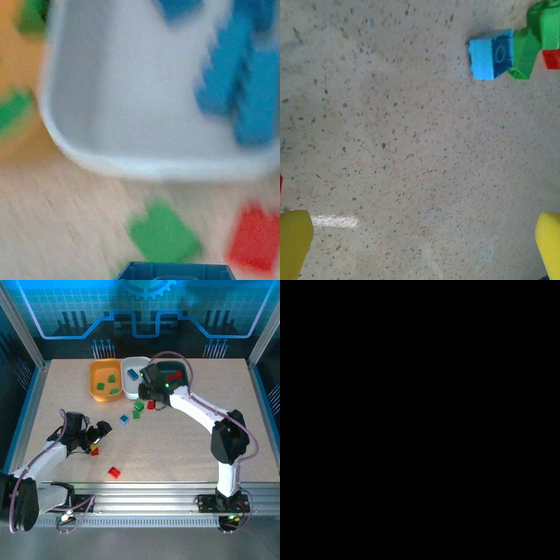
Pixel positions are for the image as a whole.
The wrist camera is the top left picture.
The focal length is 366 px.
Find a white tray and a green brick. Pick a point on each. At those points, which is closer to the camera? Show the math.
White tray: at (115, 75), depth ~ 28.7 cm
Green brick: at (164, 232), depth ~ 22.5 cm
Comparison: 22.5 < 28.7
Closer to the camera: green brick
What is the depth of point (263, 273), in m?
0.224
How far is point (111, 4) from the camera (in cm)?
29.6
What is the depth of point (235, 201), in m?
0.252
